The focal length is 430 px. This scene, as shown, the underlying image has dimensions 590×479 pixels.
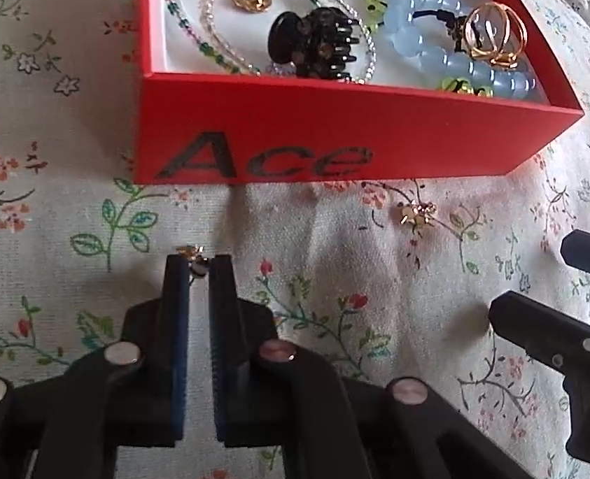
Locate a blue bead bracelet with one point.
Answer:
(439, 50)

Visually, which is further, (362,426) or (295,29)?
(295,29)

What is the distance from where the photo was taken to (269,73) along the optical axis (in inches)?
4.60

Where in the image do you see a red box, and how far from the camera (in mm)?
(285, 134), 119 mm

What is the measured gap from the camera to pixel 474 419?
0.145m

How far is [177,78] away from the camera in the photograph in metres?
0.086

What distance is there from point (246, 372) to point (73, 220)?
7.6cm

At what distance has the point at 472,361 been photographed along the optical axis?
0.153m

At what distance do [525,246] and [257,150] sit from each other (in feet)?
0.462

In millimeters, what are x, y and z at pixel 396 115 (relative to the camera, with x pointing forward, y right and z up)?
(119, 30, 34)

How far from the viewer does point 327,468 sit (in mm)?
57

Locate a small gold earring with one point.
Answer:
(192, 254)

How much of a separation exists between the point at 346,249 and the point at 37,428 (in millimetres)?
113

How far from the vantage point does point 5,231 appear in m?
0.108

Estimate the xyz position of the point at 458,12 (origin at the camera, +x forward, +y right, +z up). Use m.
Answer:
(0.164, 0.079, 0.095)

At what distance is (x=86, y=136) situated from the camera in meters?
0.129

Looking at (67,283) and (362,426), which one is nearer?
(362,426)

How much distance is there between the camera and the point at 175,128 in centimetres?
10.4

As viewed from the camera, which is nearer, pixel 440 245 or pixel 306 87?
pixel 306 87

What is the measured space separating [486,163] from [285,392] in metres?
0.142
